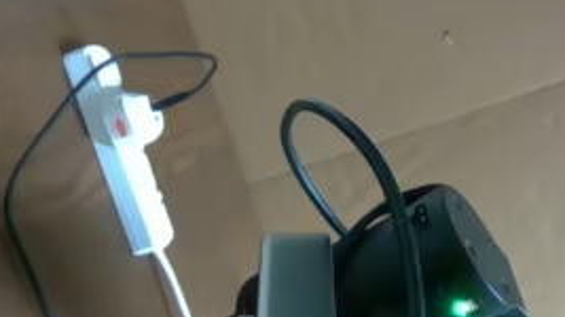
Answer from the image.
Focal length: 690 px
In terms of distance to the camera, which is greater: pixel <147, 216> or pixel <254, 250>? pixel <254, 250>
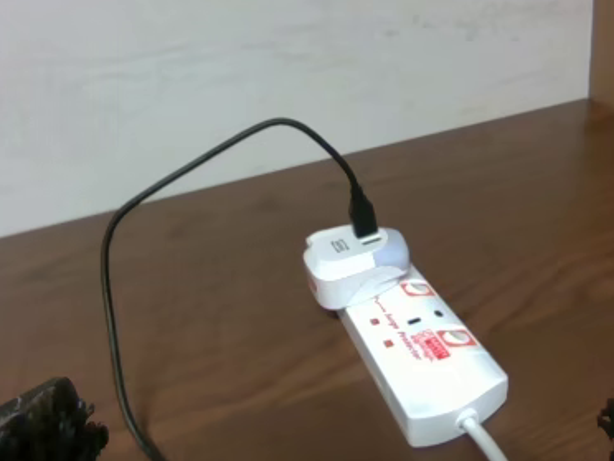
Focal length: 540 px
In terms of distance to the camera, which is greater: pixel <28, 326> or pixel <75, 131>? pixel <75, 131>
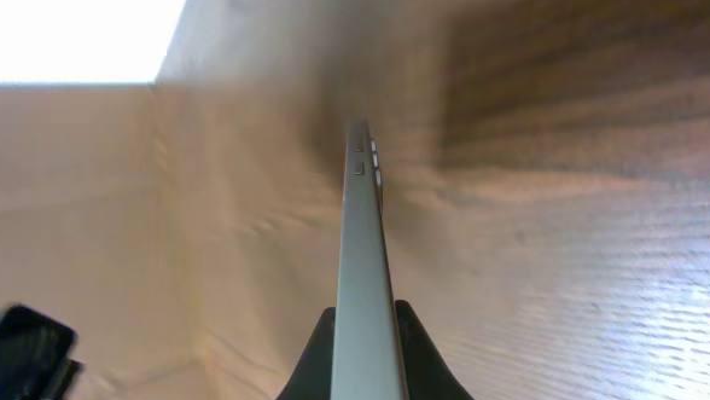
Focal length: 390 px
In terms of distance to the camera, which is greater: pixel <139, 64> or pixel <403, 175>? pixel <139, 64>
